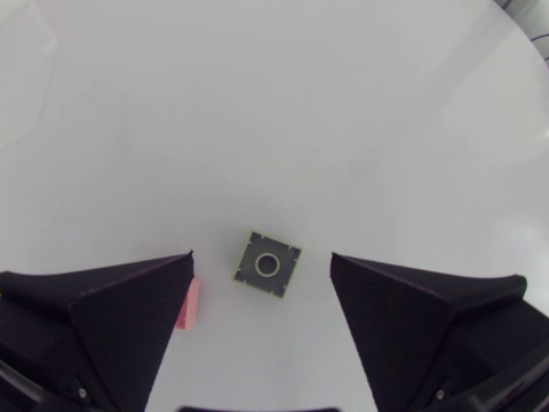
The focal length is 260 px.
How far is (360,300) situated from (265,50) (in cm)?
19.0

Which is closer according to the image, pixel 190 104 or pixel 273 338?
pixel 273 338

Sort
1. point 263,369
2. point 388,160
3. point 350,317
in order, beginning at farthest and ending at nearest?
point 388,160 > point 263,369 > point 350,317

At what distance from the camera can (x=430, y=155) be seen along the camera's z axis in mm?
173

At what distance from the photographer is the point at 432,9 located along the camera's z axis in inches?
8.01

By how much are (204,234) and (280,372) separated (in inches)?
4.22

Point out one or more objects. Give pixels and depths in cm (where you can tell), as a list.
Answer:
- orange brick (188,303)
- green brick (265,266): 14.2 cm

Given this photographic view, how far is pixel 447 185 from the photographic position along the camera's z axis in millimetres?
170

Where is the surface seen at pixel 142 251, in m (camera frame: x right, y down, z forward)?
(-0.089, 0.032, 0.159)

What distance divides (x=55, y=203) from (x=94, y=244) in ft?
0.19

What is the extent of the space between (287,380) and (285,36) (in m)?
0.27

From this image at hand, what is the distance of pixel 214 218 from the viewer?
0.16m

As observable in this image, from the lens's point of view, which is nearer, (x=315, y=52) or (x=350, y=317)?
(x=350, y=317)

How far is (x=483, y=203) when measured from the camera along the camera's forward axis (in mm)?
169

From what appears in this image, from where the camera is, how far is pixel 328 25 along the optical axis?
19.0 centimetres

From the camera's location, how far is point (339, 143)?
0.17 metres

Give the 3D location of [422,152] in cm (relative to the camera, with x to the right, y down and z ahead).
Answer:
(11.4, -3.9, 17.3)

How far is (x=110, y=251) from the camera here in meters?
0.16
